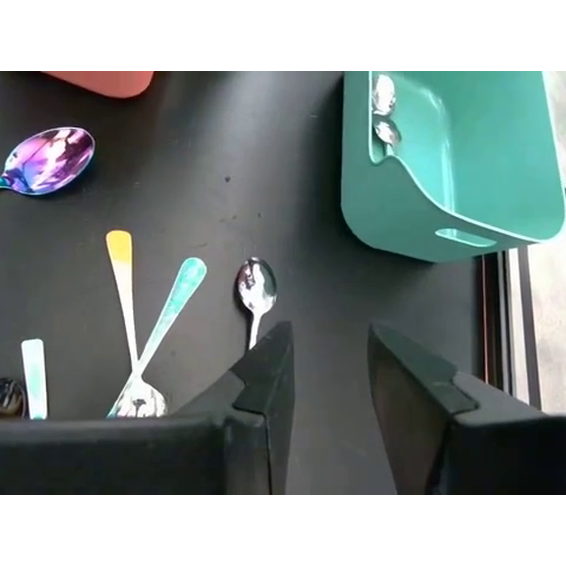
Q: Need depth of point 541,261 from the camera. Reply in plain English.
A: I'd say 187.6 cm.
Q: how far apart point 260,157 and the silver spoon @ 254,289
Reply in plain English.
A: Roughly 13.4 cm.
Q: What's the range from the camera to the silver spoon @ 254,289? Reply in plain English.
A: Roughly 33.2 cm from the viewpoint.
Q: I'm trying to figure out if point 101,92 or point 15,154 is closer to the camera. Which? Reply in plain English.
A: The closer one is point 15,154.
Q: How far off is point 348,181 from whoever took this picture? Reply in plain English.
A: About 36.5 cm from the camera.
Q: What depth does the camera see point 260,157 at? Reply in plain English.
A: Approximately 37.3 cm.
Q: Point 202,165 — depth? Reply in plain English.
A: It's roughly 34.6 cm from the lens.
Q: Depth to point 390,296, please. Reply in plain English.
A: The depth is 39.0 cm.
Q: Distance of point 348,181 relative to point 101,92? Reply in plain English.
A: Estimated: 22.6 cm.
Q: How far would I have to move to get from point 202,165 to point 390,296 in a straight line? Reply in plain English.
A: It's about 22.4 cm.
